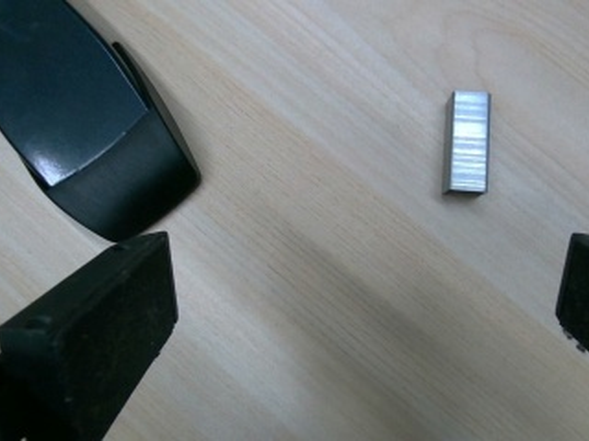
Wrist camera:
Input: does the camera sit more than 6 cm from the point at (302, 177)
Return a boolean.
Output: true
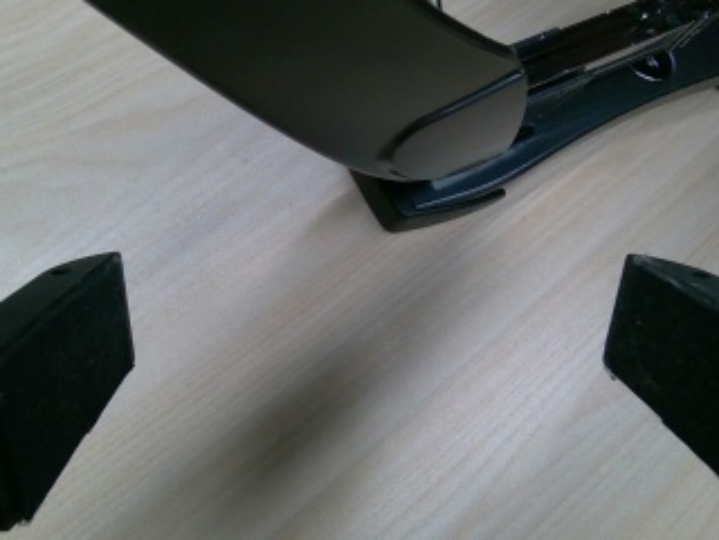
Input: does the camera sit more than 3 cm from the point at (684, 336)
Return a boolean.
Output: true
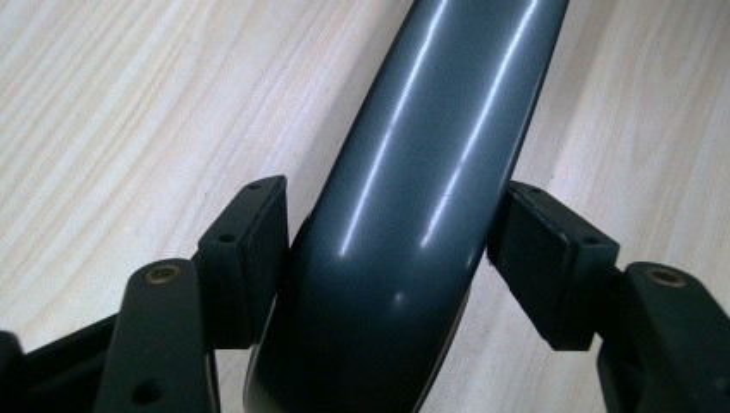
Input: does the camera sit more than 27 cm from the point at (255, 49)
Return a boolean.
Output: false
